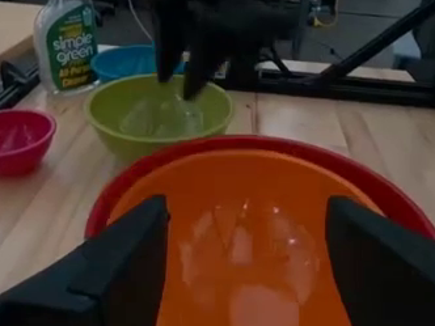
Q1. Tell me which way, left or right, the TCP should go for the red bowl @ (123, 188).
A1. left

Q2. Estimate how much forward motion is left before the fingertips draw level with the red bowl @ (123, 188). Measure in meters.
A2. 0.212

